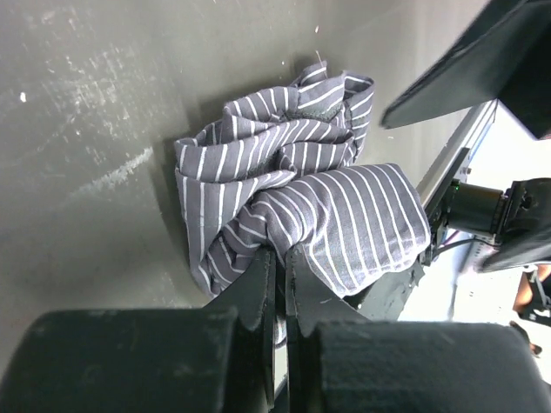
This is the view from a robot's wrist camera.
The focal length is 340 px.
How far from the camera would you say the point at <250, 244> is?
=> 5.1 inches
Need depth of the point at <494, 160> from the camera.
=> 27.3 inches
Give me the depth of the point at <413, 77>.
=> 10.8 inches
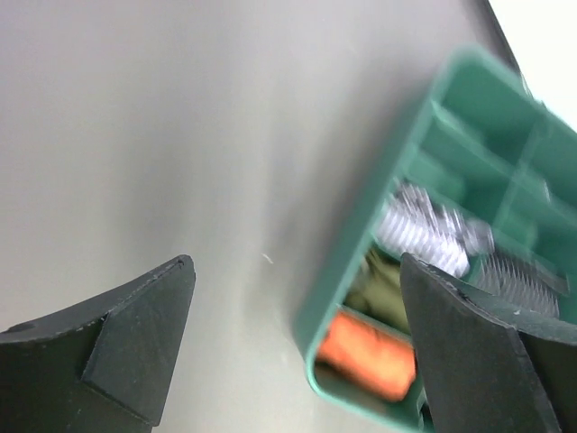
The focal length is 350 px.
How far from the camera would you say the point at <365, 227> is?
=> 10.6 inches
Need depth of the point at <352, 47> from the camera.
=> 13.9 inches
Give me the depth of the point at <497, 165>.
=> 12.8 inches
